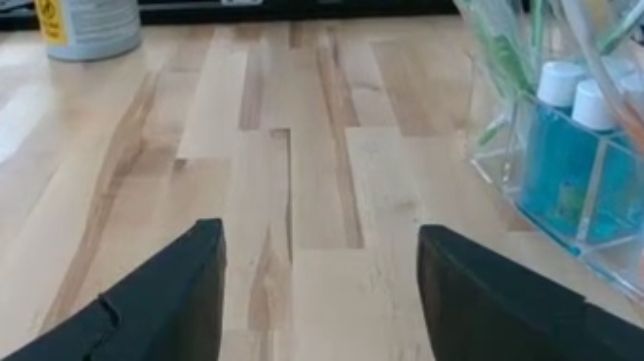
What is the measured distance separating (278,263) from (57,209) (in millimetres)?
159

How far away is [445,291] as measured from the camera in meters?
0.096

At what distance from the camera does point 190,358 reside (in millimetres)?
80

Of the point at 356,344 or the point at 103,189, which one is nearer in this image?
the point at 356,344

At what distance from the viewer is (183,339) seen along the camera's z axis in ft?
0.247

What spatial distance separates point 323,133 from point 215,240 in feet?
1.263

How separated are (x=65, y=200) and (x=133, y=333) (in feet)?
1.239

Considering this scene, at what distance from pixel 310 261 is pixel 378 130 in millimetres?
156

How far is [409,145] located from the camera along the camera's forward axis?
1.563 feet

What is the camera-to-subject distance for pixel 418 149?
472 mm

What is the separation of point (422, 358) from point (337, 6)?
0.517 meters

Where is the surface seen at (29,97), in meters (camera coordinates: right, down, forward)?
(-0.262, -0.074, 0.525)

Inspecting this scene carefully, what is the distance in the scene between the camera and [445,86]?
54.1cm

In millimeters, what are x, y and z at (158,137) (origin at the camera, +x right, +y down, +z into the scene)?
(-129, -34, 474)

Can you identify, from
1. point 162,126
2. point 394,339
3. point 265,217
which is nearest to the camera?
point 394,339

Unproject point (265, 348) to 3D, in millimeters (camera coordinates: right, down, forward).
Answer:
(-29, 85, 315)

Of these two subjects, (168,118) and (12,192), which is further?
(168,118)

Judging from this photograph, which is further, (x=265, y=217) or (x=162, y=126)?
(x=162, y=126)

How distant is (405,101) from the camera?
20.54 inches

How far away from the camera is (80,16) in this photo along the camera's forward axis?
0.584 meters

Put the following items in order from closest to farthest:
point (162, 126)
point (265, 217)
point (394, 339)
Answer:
point (394, 339)
point (265, 217)
point (162, 126)

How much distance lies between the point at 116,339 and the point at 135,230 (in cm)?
33.6

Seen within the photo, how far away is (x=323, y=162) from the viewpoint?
45.1 centimetres
